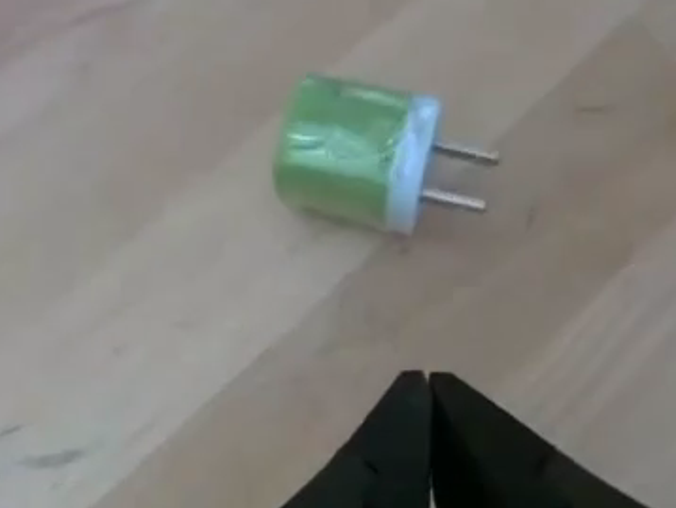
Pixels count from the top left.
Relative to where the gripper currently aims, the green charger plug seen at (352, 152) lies 0.01 m left and 0.04 m up.
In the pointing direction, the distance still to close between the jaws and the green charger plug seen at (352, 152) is 0.04 m.
